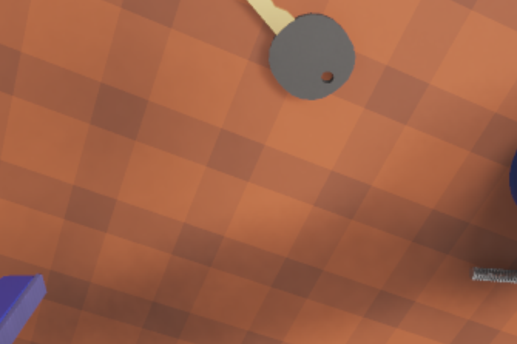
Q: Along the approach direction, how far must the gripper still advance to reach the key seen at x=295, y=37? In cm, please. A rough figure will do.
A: 7 centimeters.
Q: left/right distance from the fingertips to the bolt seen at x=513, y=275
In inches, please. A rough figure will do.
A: Right by 3 inches.
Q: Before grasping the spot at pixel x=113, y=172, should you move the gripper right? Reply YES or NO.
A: NO.
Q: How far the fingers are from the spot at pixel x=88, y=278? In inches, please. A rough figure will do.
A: 5 inches.
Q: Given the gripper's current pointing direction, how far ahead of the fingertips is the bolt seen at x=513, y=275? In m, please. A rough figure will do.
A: 0.06 meters.
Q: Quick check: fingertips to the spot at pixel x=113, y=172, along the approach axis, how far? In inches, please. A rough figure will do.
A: 3 inches.
